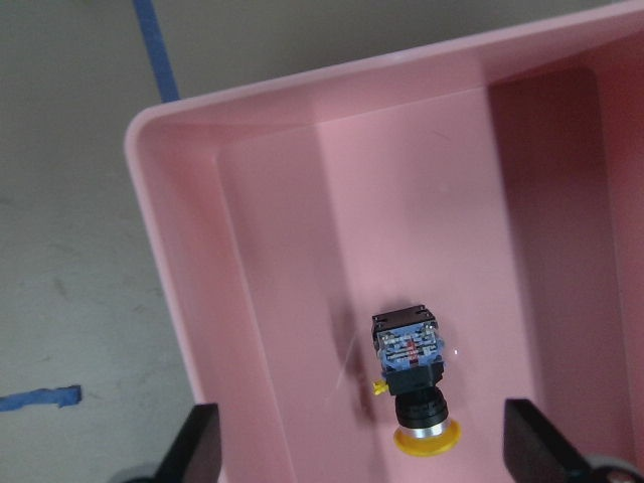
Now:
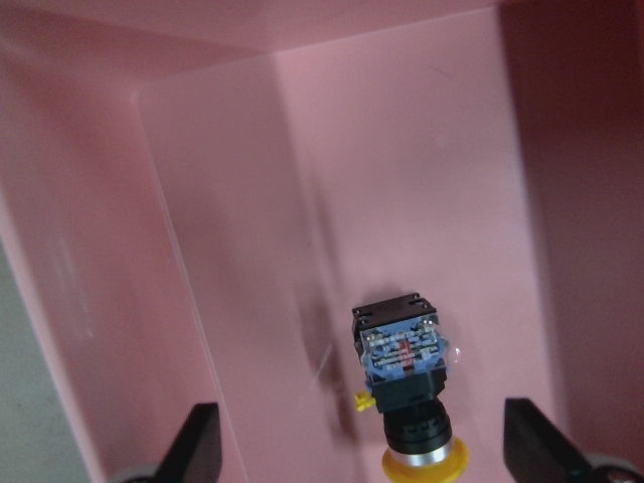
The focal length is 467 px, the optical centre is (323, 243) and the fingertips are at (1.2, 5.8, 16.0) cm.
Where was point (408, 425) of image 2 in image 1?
[413, 406]
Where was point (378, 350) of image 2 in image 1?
[391, 347]
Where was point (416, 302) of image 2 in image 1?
[421, 312]
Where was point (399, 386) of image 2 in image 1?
[406, 375]
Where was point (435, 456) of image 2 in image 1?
[433, 430]
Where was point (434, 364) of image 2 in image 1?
[433, 359]
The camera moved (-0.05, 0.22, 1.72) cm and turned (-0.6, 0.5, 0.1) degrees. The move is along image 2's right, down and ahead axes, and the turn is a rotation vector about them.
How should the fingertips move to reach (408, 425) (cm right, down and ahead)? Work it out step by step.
In image 1: (413, 406)
Lens distortion: too large to triangulate
Depth ≈ 17.5 cm
Right of the camera = (x − centre x) × depth / focal length = (408 − 323) × 17.5 / 467 = 3.2 cm
Down from the camera = (y − centre y) × depth / focal length = (425 − 243) × 17.5 / 467 = 6.8 cm
From the fingertips = (right, down, depth) − fingertips = (3.2, 6.8, 17.5) − (1.2, 5.8, 16.0) = (2.0, 1.0, 1.5) cm
If I closed now, would that point be between the fingertips? maybe
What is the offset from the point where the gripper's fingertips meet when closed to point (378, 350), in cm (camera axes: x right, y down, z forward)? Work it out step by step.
In image 1: (391, 347)
Lens distortion: small
Without the rotation = (391, 347) rotated by (0.6, -0.5, -0.1) degrees = (387, 342)
Disparity in x = 387 − 378 = 9 px, too small to triangulate
Depth ≈ 17.9 cm
Right of the camera = (x − centre x) × depth / focal length = (378 − 323) × 17.9 / 467 = 2.1 cm
Down from the camera = (y − centre y) × depth / focal length = (350 − 243) × 17.9 / 467 = 4.1 cm
From the fingertips = (right, down, depth) − fingertips = (2.1, 4.1, 17.9) − (1.2, 5.8, 16.0) = (0.9, -1.7, 1.9) cm
If I closed now, would that point be between the fingertips? no
